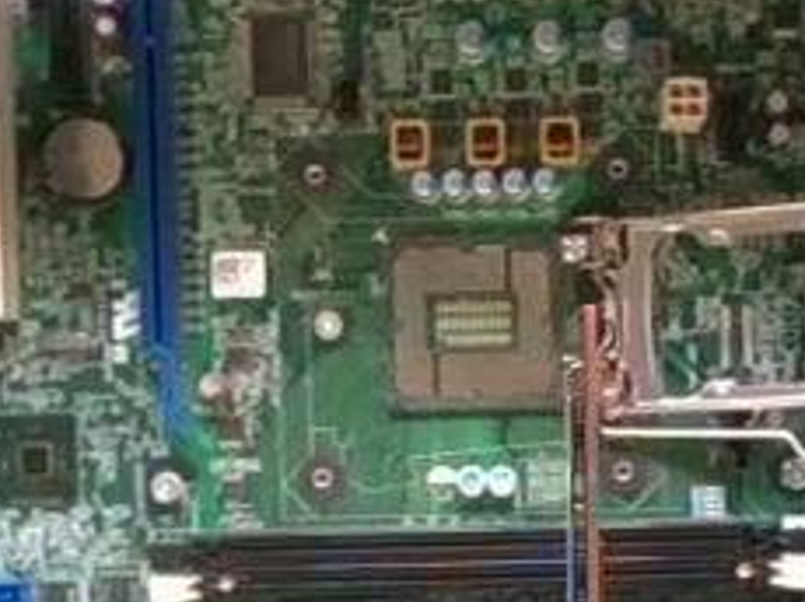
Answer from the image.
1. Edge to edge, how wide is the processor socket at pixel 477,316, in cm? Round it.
4
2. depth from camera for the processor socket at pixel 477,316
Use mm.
344
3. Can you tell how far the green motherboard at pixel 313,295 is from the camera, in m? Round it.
0.34
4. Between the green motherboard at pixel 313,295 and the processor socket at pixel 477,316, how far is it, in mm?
41
